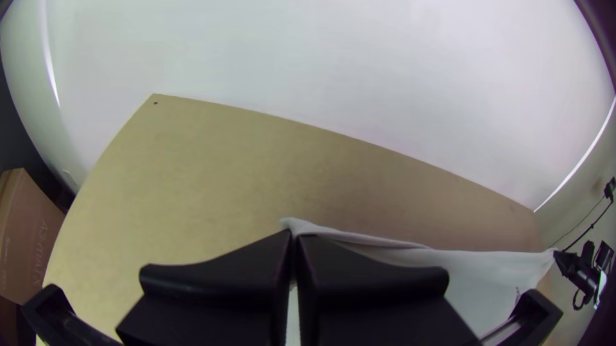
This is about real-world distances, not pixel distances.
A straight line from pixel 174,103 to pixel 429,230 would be 0.434 metres long.
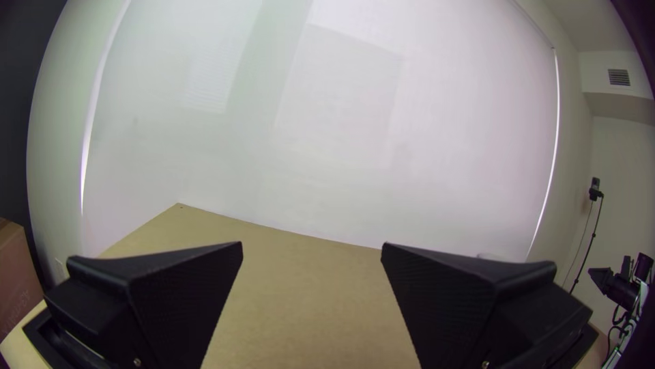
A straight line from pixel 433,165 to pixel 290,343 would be 0.578 metres long.
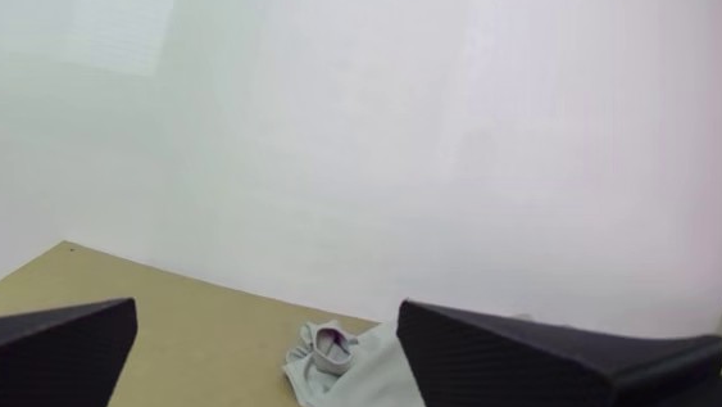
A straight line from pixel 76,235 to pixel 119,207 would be 0.076 metres long.
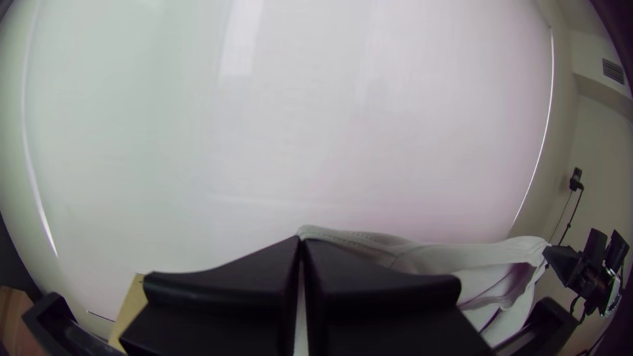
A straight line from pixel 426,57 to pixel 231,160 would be 0.436 metres long.
